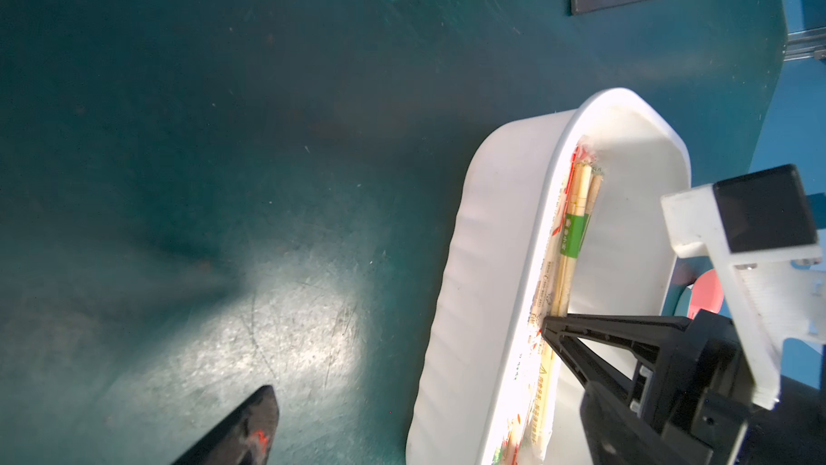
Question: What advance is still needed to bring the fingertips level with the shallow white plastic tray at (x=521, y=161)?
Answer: 6.4 cm ahead.

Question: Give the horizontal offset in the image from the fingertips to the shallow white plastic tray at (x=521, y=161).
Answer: Something like 3.9 cm to the right.

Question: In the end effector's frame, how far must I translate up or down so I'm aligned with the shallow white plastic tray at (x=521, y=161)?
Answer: The gripper should go 4.4 cm up.

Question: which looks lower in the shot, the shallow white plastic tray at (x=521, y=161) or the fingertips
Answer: The fingertips are lower in the shot.

